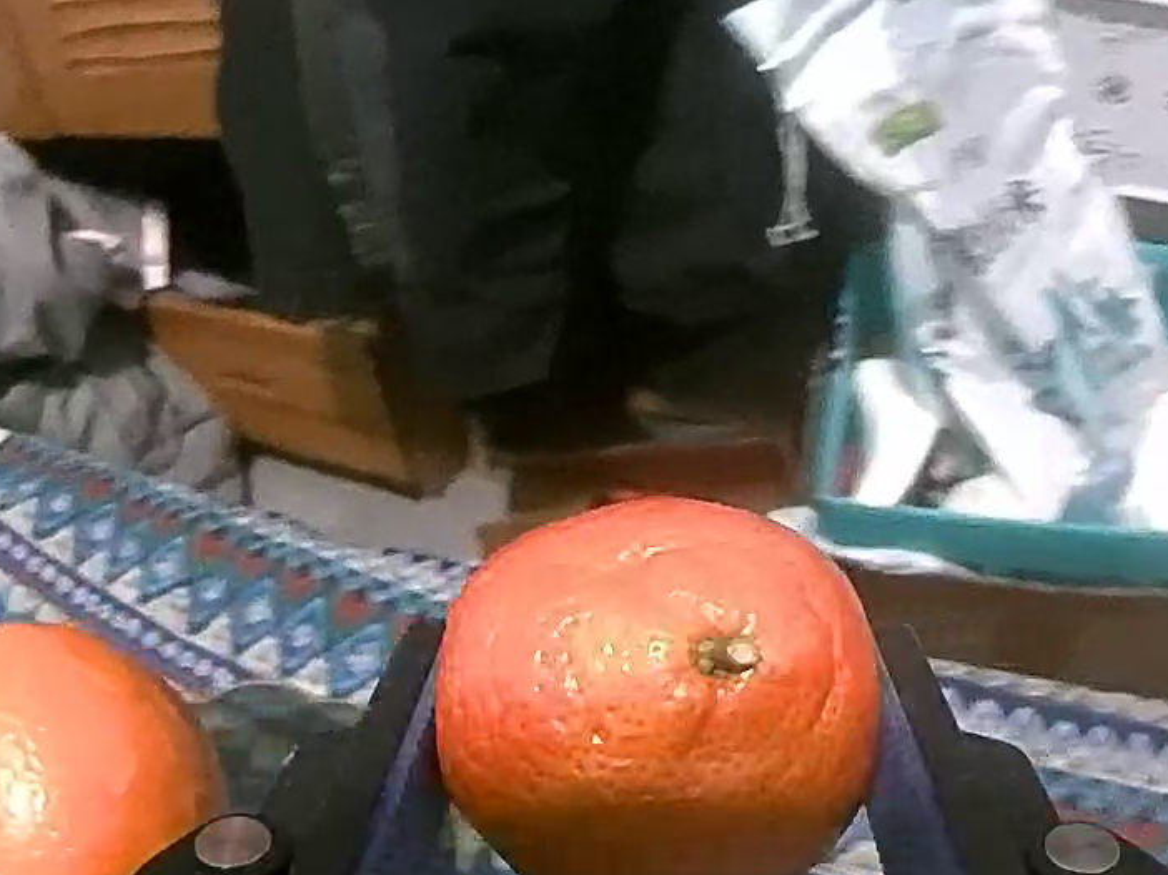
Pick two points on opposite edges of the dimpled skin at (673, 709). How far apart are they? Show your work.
Real span ≈ 4.3 cm
Endpoints: (436, 709), (879, 709)
Apparent span = 879 − 436 = 443 px
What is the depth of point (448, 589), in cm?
50.5
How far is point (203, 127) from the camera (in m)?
0.85
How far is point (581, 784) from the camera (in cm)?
8.7
